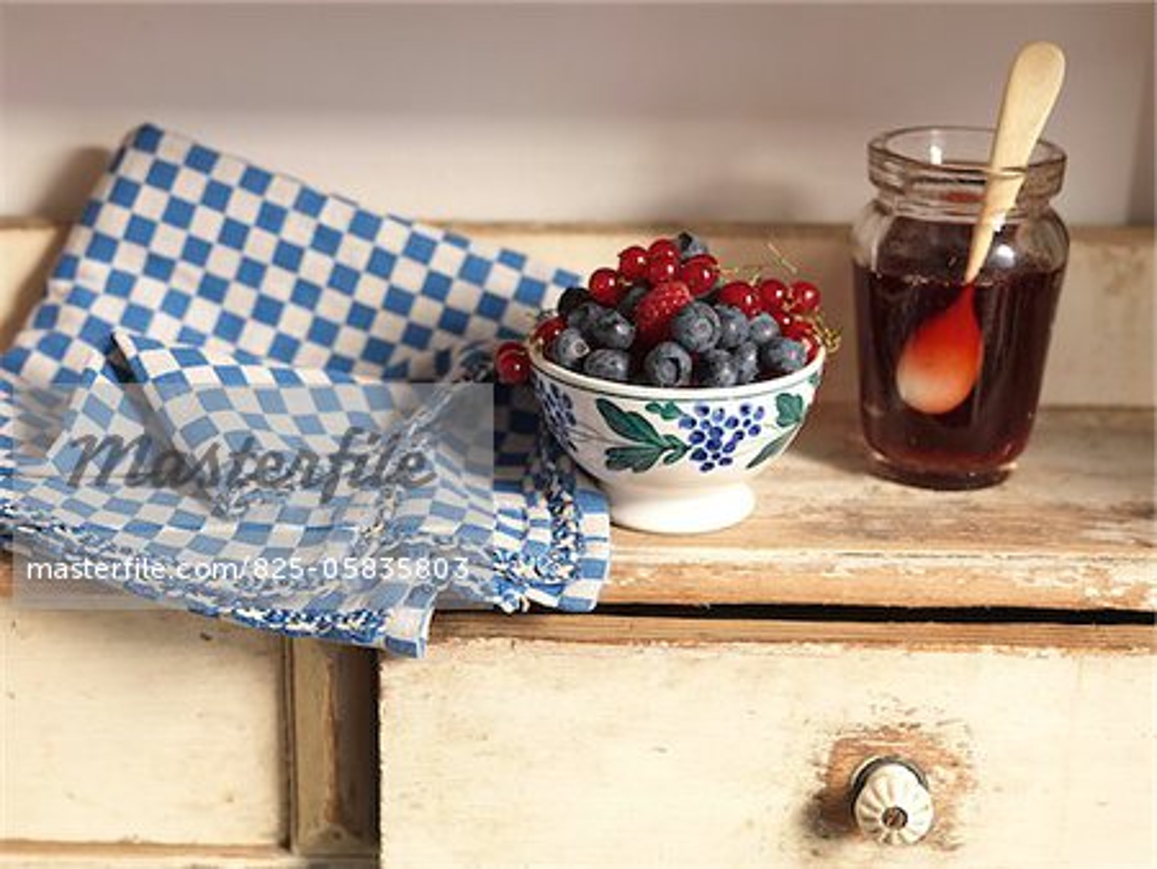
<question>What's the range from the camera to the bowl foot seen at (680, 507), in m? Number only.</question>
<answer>0.972</answer>
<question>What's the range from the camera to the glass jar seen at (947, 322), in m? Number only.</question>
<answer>0.993</answer>
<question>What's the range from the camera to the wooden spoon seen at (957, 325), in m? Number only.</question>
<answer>0.993</answer>
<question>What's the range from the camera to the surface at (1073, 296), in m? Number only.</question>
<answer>1.105</answer>
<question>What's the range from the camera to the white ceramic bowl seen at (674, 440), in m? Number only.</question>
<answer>0.938</answer>
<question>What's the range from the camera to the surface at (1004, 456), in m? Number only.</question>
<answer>1.021</answer>
